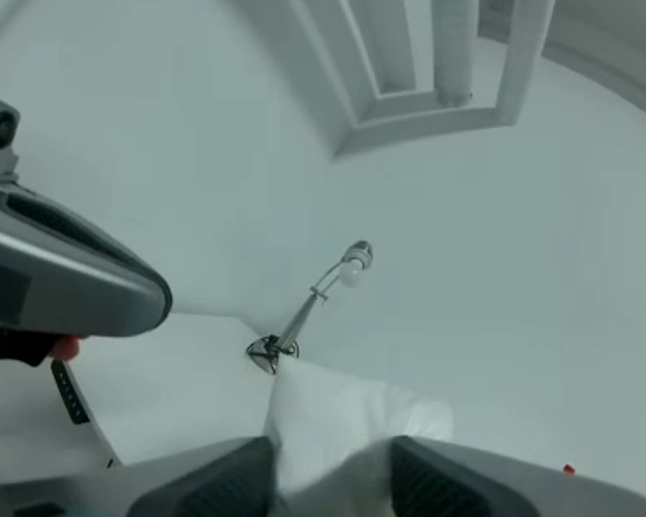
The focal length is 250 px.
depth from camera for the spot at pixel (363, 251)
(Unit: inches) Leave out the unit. 20.4
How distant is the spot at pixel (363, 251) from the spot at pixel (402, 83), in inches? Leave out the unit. 33.9
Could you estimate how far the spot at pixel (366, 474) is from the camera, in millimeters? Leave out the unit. 85
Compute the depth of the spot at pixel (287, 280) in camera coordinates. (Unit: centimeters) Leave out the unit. 90.0
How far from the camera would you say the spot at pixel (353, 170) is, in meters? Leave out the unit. 0.929
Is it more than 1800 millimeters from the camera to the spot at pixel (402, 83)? nope
